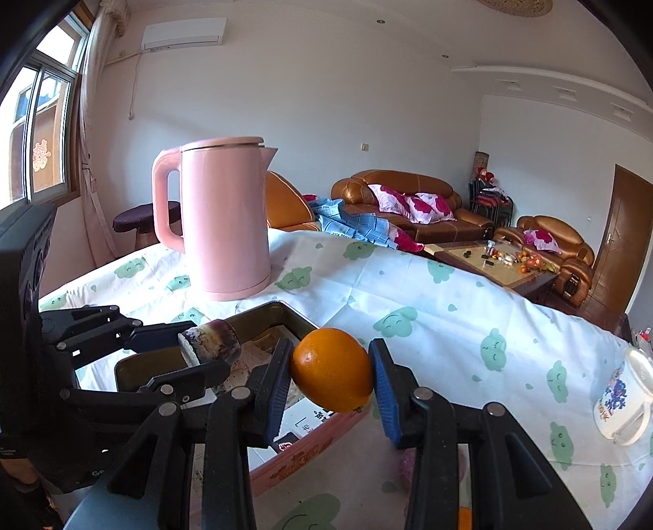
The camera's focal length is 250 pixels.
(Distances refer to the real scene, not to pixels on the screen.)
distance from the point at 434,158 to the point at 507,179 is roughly 5 feet
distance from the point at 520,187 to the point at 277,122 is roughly 12 feet
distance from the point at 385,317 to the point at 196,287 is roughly 1 foot
